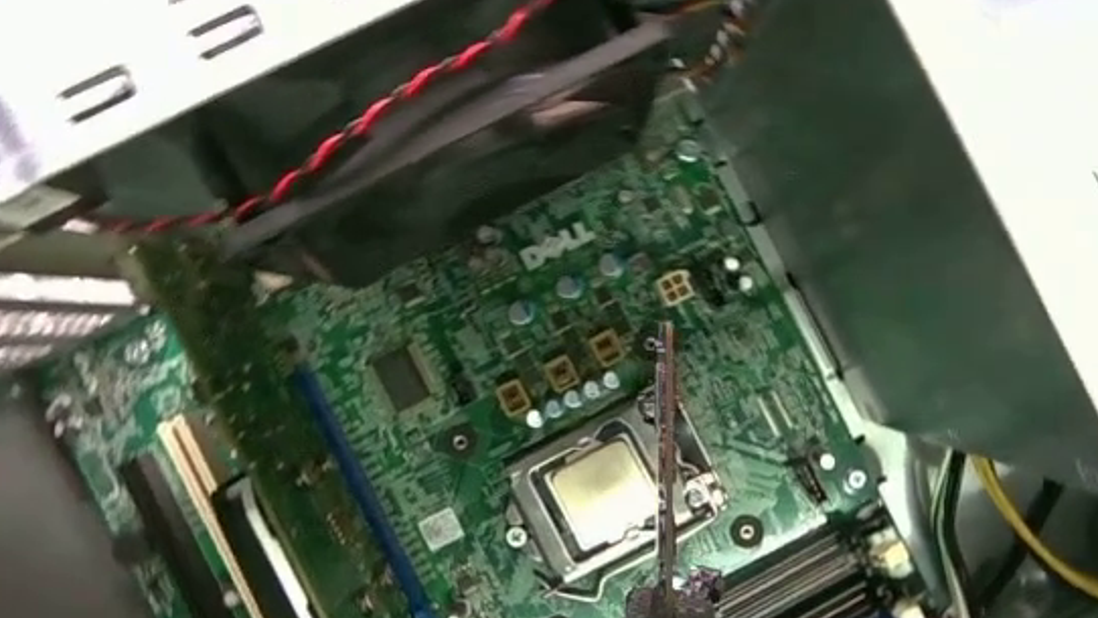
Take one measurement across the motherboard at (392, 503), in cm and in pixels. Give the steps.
Actual size: about 24.8 cm
Edges: (138, 576), (825, 380)
Size in the image = sqrt((825 - 138)^2 + (576 - 380)^2) = 714 px
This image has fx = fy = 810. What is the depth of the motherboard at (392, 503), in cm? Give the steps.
Depth = focal length * actual size / size in the image = 810 * 24.8 / 714 = 28.1 cm
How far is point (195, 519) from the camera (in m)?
0.267
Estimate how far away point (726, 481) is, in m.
0.286
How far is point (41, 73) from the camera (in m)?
0.124
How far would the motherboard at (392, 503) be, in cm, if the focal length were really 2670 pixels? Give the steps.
Depth = focal length * actual size / size in the image = 2670 * 24.8 / 714 = 92.7 cm
